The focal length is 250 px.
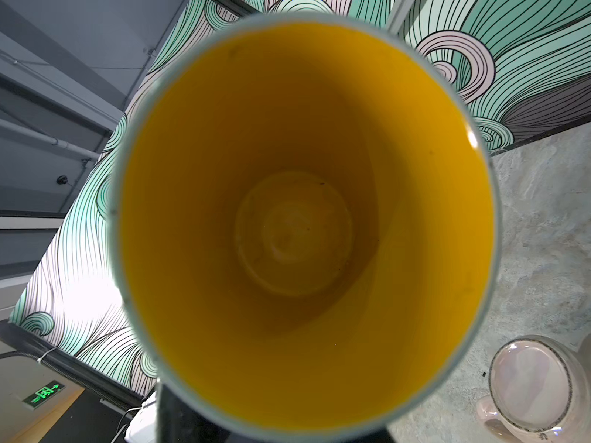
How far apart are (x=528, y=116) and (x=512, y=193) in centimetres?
16.7

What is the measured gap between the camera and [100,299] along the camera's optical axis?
72.5cm

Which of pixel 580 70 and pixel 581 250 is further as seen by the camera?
pixel 580 70

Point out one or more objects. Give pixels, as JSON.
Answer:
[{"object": "mug", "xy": [300, 230]}]

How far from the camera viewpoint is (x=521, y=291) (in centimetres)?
38.6

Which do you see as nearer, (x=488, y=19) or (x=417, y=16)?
(x=488, y=19)

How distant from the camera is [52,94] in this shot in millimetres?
2065

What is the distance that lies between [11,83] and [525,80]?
9.669 ft

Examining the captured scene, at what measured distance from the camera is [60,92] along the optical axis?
6.890 feet

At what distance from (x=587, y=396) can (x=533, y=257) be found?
286mm

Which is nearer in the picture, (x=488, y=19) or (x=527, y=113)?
(x=488, y=19)

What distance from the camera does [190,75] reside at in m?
0.053

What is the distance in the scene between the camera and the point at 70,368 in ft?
2.285

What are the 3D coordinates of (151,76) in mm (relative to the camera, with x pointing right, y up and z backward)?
(-408, 388, -730)

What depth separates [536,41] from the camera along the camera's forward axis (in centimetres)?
39.1

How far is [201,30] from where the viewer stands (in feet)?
2.425

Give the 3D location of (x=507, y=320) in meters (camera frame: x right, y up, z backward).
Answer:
(0.341, -0.149, -0.384)

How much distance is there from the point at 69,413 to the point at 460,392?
3.258 feet
